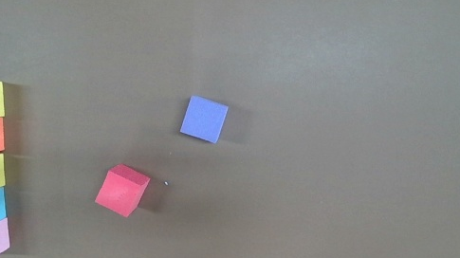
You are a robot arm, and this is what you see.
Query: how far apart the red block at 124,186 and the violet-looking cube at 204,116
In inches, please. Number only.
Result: 6.9
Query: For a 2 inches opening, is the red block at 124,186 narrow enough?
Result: no
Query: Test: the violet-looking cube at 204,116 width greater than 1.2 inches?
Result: yes
